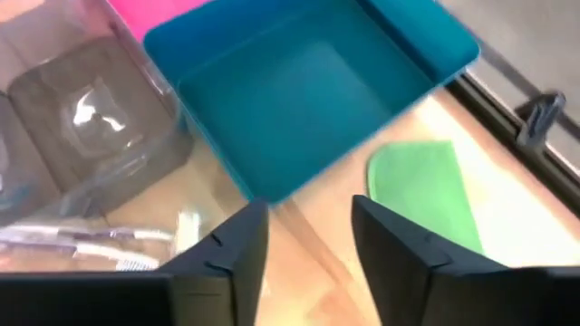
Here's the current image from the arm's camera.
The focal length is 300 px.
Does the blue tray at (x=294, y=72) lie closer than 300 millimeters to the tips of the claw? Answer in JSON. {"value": true}
